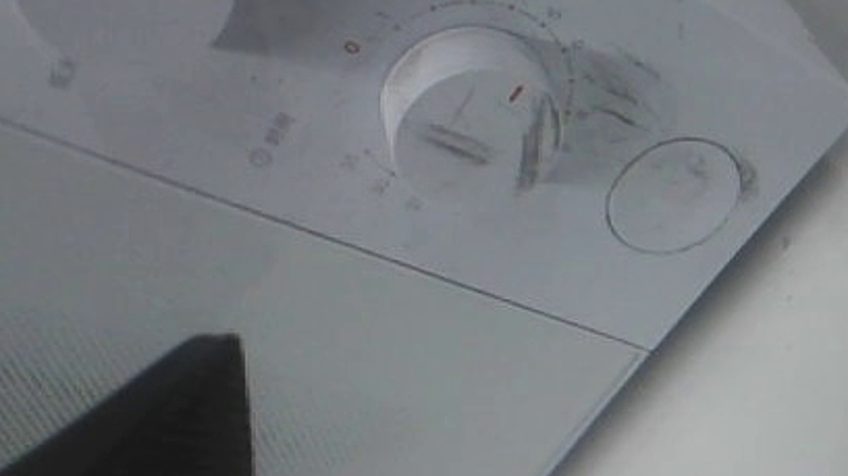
Need the left-right offset of the round button at column 678, row 190 wrt the fingertips. Use meters.
Answer:
Probably 0.032 m to the right.
How far should the hand move laterally to line up with the timer knob at column 470, row 117, in meters?
Answer:
Probably 0.017 m to the left.
Project the fingertip-to-round button at column 678, row 190 vector onto the approach axis: how long is it, in meters?
Answer:
Close to 0.138 m.
